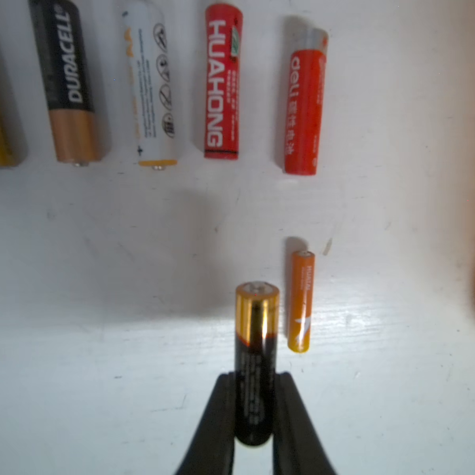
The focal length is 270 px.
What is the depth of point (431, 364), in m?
0.14
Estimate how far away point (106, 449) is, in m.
0.13
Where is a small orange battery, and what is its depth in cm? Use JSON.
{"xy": [303, 258], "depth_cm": 11.2}
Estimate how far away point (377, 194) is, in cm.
11.9
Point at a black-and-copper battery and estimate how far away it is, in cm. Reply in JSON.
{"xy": [255, 294], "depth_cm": 8.0}
